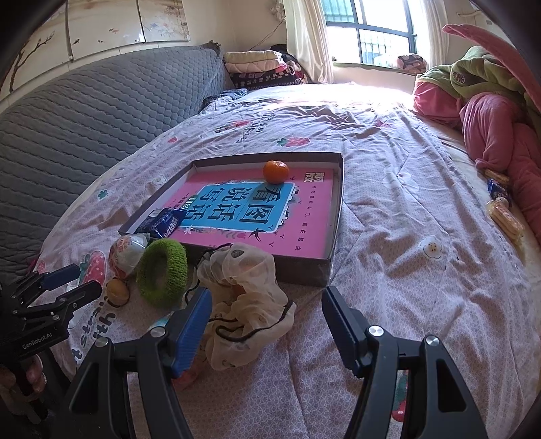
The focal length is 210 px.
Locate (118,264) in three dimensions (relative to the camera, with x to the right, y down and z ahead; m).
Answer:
(-0.177, 0.033, 0.196)

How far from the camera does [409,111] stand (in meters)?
0.566

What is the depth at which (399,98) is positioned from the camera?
28.08 inches

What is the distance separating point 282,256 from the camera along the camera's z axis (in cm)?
17.0

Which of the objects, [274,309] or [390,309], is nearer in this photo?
[274,309]

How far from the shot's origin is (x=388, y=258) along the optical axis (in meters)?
0.191

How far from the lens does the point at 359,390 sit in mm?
108

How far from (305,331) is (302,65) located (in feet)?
8.795

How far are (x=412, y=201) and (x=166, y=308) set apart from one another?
1.118 feet

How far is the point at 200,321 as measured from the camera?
9.3cm

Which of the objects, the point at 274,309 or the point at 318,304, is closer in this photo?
the point at 274,309

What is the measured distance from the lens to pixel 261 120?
0.605 meters

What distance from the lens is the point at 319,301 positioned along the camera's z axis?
17.3 centimetres

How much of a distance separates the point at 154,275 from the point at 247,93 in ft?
5.390

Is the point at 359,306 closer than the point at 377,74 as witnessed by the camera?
Yes

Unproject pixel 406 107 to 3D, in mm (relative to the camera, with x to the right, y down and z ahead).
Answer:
(576, -540, 597)

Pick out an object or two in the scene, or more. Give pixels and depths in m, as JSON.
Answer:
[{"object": "cream drawstring pouch", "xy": [244, 297], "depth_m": 0.131}]

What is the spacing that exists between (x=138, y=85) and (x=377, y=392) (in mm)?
1258
